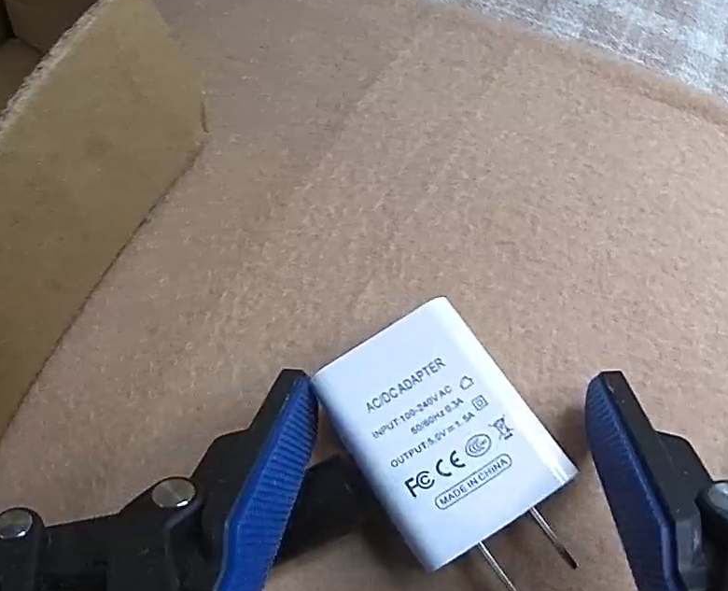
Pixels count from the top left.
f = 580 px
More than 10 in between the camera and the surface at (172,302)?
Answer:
No.
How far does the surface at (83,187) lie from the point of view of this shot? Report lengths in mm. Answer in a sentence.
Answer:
Looking through the camera, the surface at (83,187) is about 131 mm away.
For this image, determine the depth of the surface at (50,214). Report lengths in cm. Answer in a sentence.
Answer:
In this image, the depth of the surface at (50,214) is roughly 12.5 cm.
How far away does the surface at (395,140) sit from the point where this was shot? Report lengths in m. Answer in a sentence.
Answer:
Along the camera's viewing axis, the surface at (395,140) is 0.160 m out.
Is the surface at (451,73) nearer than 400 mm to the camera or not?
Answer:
Yes.
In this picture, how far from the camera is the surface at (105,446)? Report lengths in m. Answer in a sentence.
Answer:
The camera is separated from the surface at (105,446) by 0.141 m.
